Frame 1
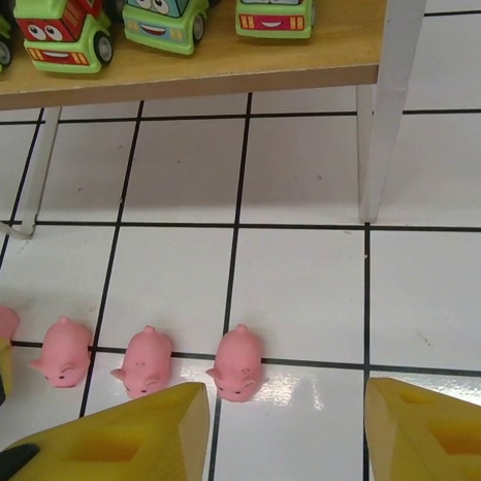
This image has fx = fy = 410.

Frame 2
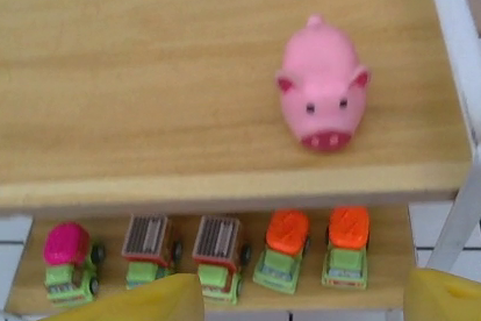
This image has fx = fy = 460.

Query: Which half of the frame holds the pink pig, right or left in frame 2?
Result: Right.
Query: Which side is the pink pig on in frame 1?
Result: Left.
